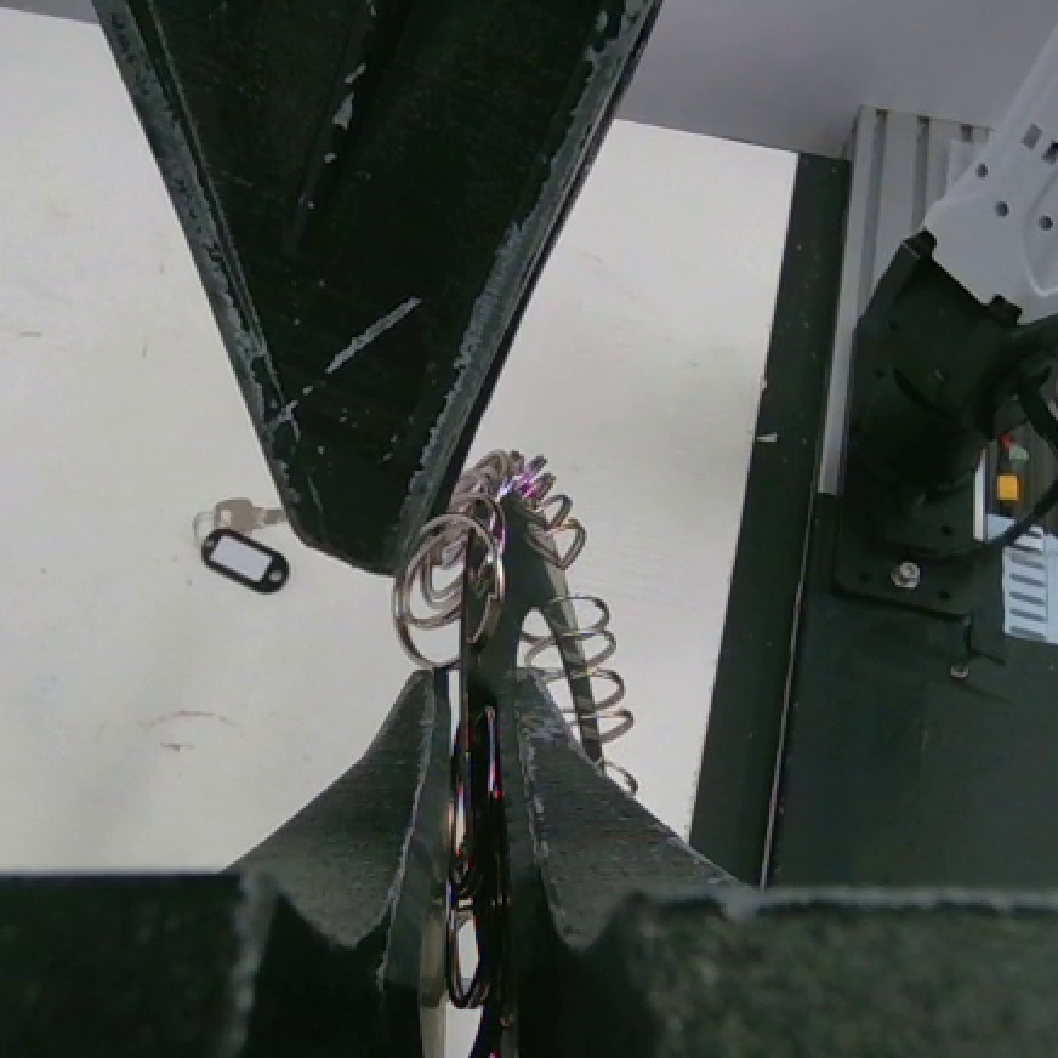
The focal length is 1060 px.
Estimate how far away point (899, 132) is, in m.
0.72
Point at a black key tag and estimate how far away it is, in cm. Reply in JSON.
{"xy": [239, 559], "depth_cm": 52.4}
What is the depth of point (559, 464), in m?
0.56
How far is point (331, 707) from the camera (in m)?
0.49
